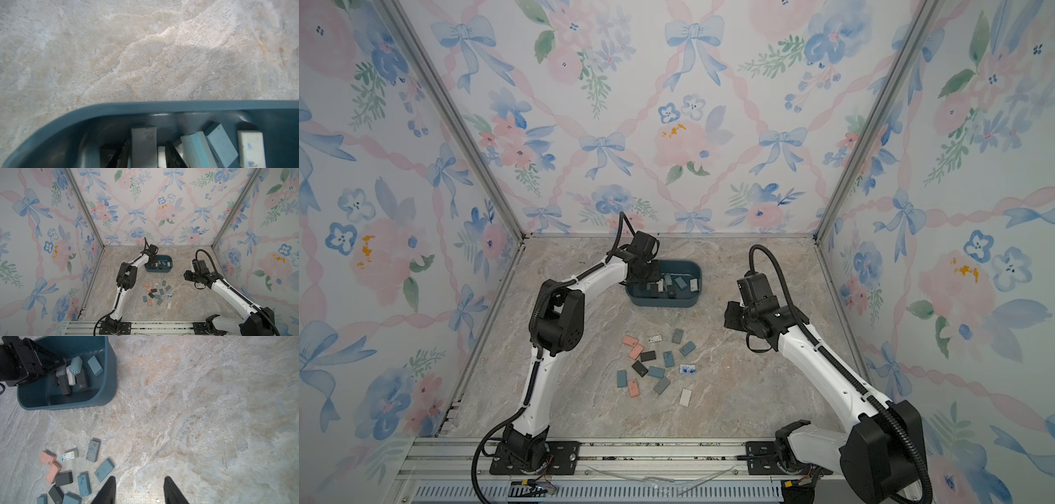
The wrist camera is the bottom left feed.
Q: Horizontal and vertical move so the jaws point at the box seen at 99,401 (millimetres)? Just the number. Count left and down as positive.
A: [86, -18]
Q: What's the sideways correction so the jaws line up with the loose erasers seen at 64,479 (millimetres)? Just the number. Positive means left.
A: 188
